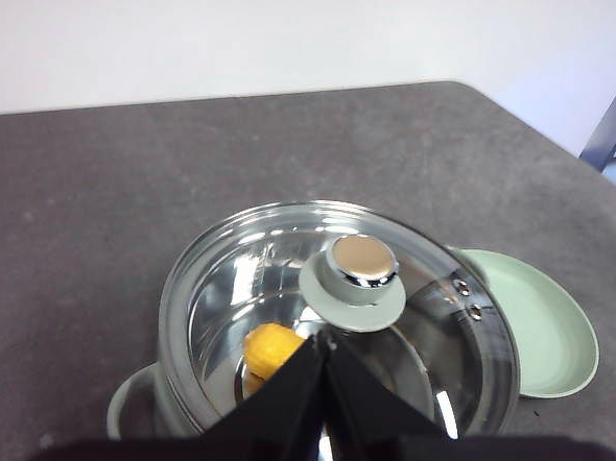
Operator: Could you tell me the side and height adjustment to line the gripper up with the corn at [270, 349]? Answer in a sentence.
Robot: Lining the jaws up with the corn at [270, 349] requires a translation of 1.5 inches to the left and 4.7 inches down.
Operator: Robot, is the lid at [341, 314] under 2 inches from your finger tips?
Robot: Nope.
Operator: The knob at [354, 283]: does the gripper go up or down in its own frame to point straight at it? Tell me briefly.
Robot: Move the gripper down.
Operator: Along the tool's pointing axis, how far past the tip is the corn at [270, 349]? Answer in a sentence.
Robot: Ignoring sideways offset, the corn at [270, 349] is ahead of the fingertips along the approach axis by 7.3 inches.
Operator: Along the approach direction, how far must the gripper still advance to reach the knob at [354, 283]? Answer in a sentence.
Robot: Only counting the approach direction, the knob at [354, 283] is forward of the fingertip plane by 5.4 inches.
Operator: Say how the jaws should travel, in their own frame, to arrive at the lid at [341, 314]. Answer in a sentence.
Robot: It's 0.4 inches to the right, 2.5 inches down and 5.4 inches forward in the gripper's frame.
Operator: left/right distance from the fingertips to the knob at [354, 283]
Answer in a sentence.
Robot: Taken left-right from the claw, the knob at [354, 283] is located 0.7 inches to the right.
